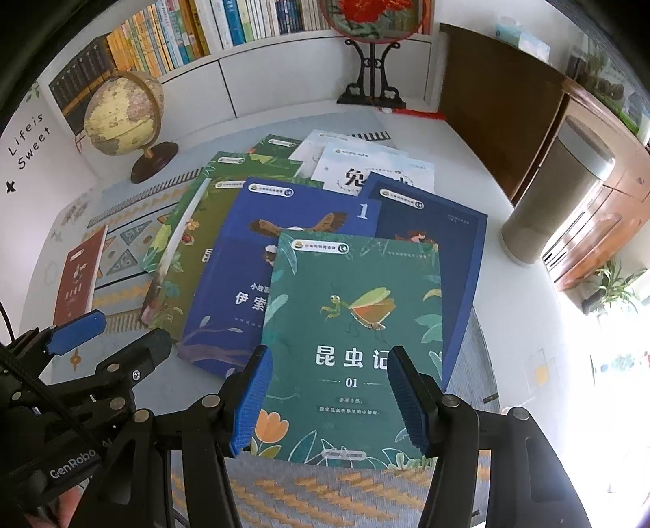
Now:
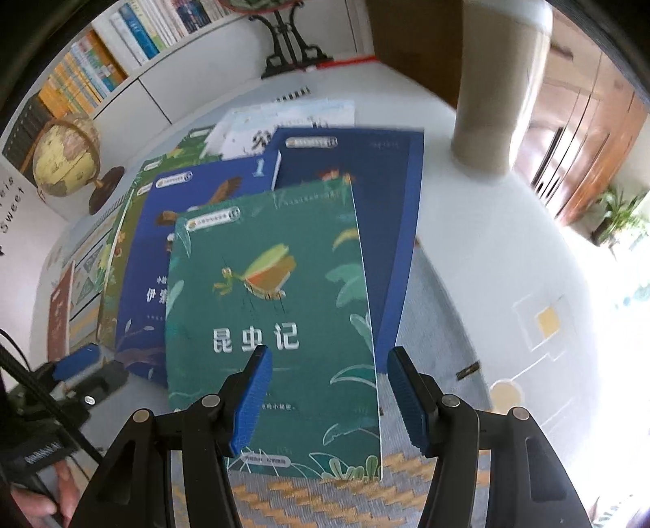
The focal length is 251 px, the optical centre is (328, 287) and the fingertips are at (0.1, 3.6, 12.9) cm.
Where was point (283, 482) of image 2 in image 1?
[352, 473]
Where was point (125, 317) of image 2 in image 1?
[201, 312]
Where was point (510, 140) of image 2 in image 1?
[546, 240]
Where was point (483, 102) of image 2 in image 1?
[536, 210]
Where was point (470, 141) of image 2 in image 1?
[517, 233]
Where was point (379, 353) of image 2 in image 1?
[443, 379]
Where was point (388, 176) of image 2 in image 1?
[460, 249]
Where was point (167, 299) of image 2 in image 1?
[266, 308]
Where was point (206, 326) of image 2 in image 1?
[310, 341]
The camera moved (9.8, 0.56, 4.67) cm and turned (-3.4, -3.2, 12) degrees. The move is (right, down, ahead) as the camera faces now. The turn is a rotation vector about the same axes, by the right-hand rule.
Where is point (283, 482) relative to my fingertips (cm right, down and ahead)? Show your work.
Match in image 1: (352, 473)
Lens distortion: too large to triangulate
Depth ~ 13.8 cm
Right of the camera ~ -3.2 cm
Down from the camera ~ 14.1 cm
Offset = (right, down, depth) - fingertips = (-3.2, 14.1, 13.8) - (0.1, 3.6, 12.9) = (-3.3, 10.5, 0.9) cm
Would closing now pinch that exact spot? no
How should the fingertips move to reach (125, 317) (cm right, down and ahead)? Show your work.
Match in image 1: (201, 312)
Lens distortion: too large to triangulate
Depth ~ 19.4 cm
Right of the camera ~ -20.9 cm
Down from the camera ~ 3.1 cm
Offset = (right, down, depth) - fingertips = (-20.9, 3.1, 19.4) - (0.1, 3.6, 12.9) = (-21.0, -0.5, 6.5) cm
Would closing now pinch that exact spot? no
